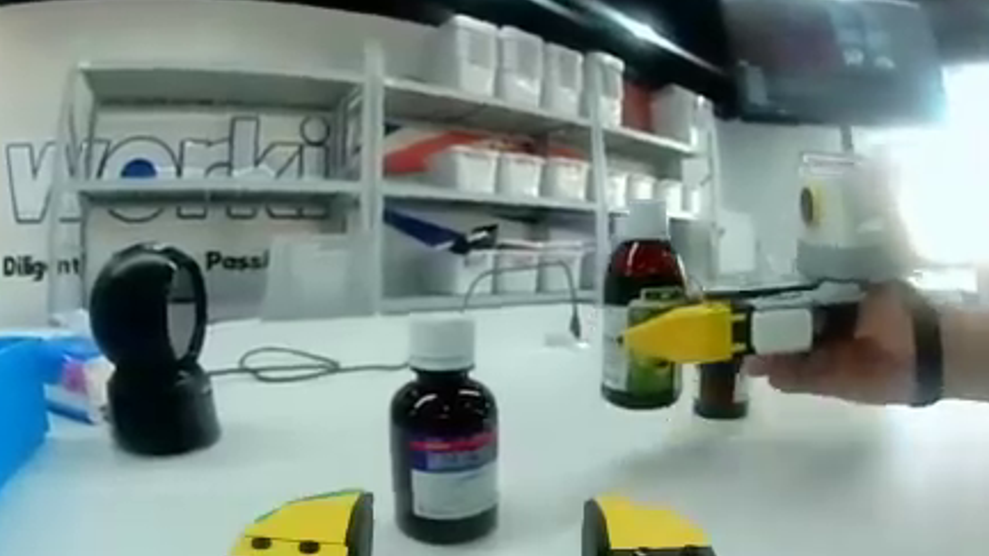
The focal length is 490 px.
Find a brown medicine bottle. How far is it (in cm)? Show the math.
Position in the image: (445, 438)
Endpoints: (390, 430), (497, 430)
Apparent size = 497 - 390 = 107 px
Physical size ≈ 4.5 cm
Distance = focal length * physical size / apparent size = 490 * 4.5 / 107 = 20.6 cm
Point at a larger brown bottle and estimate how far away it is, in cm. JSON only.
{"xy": [642, 282], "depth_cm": 24.5}
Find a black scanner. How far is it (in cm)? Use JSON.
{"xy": [149, 351], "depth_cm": 25.7}
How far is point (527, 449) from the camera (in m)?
0.30
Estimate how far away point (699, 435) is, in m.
0.30
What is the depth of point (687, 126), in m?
2.07
